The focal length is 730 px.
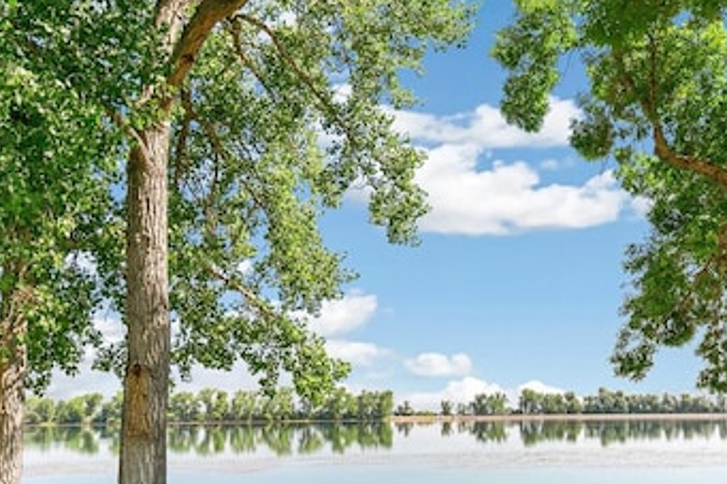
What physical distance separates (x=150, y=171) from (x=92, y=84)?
225cm

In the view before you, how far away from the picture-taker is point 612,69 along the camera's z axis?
10.7 metres

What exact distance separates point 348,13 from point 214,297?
5335 millimetres

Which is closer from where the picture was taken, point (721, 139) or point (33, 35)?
point (33, 35)

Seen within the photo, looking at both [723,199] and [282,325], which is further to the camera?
[282,325]

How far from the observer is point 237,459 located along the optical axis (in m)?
54.0

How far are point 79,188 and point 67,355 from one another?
5.07m

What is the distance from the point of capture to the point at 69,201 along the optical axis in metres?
7.73

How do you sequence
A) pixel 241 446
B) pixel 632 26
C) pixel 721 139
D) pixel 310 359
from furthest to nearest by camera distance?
1. pixel 241 446
2. pixel 310 359
3. pixel 721 139
4. pixel 632 26

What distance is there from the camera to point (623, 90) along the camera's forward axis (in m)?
10.7

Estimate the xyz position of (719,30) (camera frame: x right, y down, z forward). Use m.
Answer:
(5.40, -3.19, 10.82)

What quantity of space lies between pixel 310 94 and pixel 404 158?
82.2 inches

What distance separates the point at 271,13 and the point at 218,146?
262 centimetres

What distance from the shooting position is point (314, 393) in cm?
1199

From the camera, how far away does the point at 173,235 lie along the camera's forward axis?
40.9 feet

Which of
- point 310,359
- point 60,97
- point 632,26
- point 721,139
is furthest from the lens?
point 310,359

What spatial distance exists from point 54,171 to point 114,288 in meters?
6.06

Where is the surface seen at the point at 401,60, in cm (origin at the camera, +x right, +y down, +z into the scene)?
(75, -319, 1347)

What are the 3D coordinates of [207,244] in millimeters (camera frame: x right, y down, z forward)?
(-2609, 86, 13084)

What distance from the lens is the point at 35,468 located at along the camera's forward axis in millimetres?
48422

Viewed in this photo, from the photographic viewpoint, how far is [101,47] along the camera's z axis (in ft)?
27.0

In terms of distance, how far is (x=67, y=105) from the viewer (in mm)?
6988

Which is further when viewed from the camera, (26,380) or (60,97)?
(26,380)
